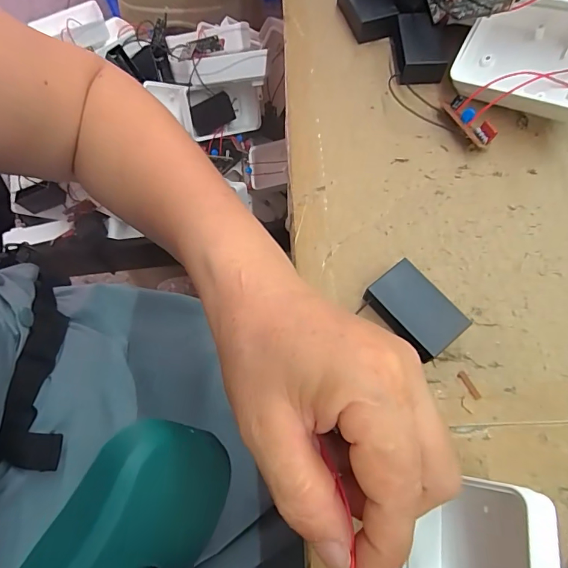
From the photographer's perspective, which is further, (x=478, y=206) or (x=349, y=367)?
(x=478, y=206)

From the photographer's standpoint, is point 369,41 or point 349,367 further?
point 369,41

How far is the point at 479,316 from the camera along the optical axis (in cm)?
22.2

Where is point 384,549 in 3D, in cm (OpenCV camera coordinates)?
(3.1, 8.3, 12.6)

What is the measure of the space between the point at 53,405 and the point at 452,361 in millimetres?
270

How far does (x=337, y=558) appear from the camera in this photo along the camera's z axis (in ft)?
0.449

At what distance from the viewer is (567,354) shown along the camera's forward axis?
213 millimetres

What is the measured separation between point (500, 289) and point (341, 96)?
16.6 cm

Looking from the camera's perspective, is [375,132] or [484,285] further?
[375,132]

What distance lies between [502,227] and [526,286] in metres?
0.038

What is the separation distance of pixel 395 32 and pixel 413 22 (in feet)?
0.057

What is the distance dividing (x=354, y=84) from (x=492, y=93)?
90mm

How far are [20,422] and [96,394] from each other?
5.3 centimetres

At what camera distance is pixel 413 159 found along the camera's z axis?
0.259 m

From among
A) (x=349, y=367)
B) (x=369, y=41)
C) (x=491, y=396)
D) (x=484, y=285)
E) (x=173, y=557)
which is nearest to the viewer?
(x=349, y=367)

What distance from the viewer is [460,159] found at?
25.8cm

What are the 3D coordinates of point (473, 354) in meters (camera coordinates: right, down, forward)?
(0.101, 0.038, 0.214)

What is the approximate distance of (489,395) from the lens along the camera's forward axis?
20.7 cm

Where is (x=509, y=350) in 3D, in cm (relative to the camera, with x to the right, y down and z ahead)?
(12.0, 3.5, 21.4)

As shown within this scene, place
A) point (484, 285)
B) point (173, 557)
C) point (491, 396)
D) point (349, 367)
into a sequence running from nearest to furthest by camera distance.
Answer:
point (349, 367)
point (173, 557)
point (491, 396)
point (484, 285)

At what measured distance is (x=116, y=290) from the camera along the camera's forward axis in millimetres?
396

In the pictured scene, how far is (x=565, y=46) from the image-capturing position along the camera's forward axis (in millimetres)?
250

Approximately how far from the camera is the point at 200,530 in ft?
0.588
